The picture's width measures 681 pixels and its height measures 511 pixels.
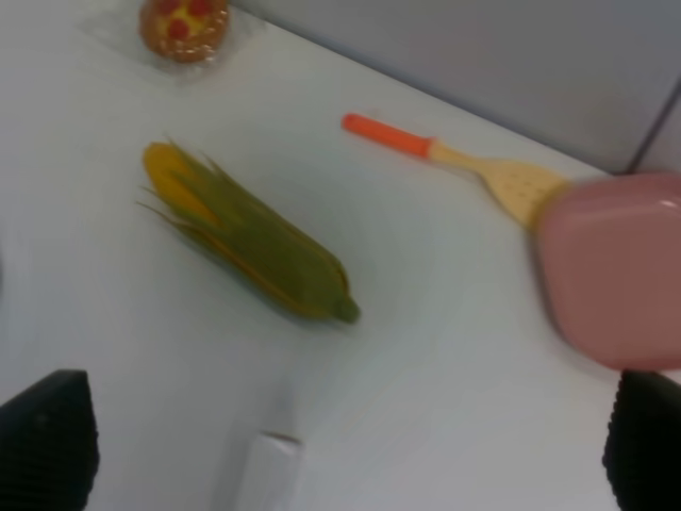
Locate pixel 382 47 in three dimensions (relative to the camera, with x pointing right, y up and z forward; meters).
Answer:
(0.033, 0.159, 0.484)

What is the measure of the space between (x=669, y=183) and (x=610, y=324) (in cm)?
10.5

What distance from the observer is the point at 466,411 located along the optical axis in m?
0.402

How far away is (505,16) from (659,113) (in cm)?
10.9

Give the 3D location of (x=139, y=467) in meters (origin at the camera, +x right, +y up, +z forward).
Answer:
(-0.123, -0.130, 0.403)

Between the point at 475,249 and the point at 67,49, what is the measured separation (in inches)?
15.34

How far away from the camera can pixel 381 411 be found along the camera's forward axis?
0.406m

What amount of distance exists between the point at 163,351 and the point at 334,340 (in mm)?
116

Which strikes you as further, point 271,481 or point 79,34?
point 79,34

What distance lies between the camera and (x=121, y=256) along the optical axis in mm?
465

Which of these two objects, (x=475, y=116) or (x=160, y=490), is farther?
(x=475, y=116)

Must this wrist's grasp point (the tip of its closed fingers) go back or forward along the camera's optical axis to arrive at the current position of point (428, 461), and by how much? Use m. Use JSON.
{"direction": "forward", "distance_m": 0.273}

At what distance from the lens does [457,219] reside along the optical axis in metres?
0.455

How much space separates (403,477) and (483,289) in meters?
0.133

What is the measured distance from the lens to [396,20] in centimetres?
45.1

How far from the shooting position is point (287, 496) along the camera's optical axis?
38.0 cm

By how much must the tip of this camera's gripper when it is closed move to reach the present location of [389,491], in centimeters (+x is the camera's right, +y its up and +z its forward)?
(2.7, -10.8, 26.8)

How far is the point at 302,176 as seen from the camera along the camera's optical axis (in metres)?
0.480

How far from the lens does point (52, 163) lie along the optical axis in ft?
1.666

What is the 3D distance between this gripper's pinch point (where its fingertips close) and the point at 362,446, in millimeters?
292

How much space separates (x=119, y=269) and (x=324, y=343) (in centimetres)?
15.9

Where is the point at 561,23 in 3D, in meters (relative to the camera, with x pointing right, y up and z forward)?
(0.129, 0.136, 0.374)

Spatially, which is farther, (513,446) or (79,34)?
(79,34)

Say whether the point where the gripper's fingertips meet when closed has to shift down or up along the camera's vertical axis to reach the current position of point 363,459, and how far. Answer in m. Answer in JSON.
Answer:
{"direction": "down", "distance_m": 0.092}

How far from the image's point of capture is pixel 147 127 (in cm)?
51.6
